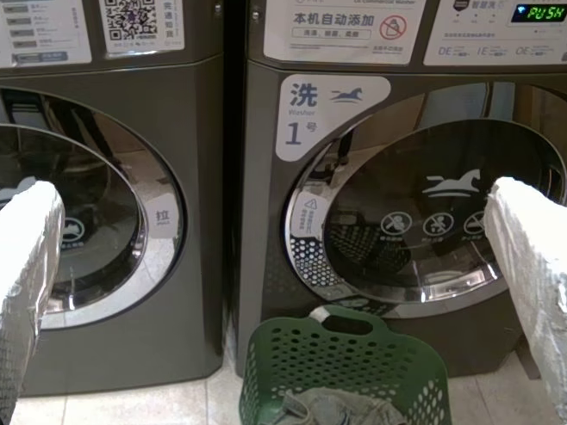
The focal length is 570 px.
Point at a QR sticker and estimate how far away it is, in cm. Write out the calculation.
Pixel: (142, 9)
Edges: (103, 22), (182, 16)
Apparent size = sqrt((182 - 103)**2 + (22 - 16)**2) = 79 px
Physical size ~ 9.9 cm
Depth = focal length * physical size / apparent size = 570 * 9.9 / 79 = 71.4 cm
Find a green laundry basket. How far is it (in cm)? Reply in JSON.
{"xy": [349, 355], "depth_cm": 117.7}
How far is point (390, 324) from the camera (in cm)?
114.8
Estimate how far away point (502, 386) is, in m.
1.374
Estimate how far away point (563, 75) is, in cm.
77.0
